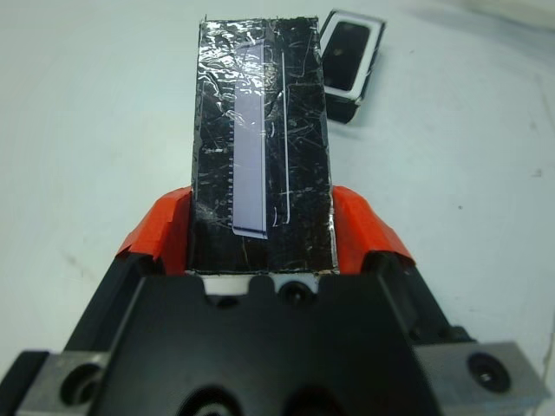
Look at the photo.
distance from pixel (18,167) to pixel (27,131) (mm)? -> About 32mm
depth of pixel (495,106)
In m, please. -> About 0.205m
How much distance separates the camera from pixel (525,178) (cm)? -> About 17.7cm
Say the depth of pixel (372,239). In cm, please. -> About 8.4cm
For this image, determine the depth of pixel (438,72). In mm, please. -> About 220mm
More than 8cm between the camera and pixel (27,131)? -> Yes
